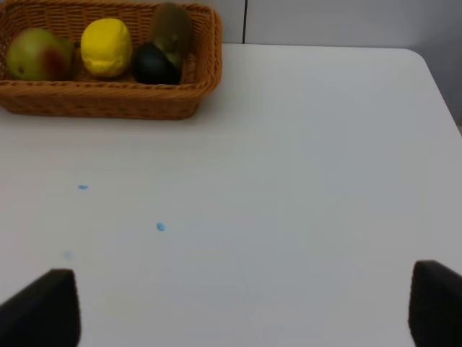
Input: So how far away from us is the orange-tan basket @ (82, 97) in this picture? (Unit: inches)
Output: Roughly 19 in from the viewpoint.
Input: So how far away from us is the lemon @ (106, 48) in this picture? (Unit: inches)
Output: Roughly 21 in from the viewpoint.
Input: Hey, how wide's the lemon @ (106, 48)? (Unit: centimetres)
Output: Roughly 6 cm.
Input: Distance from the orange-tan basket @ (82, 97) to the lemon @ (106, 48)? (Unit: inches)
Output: About 3 in, straight-line.
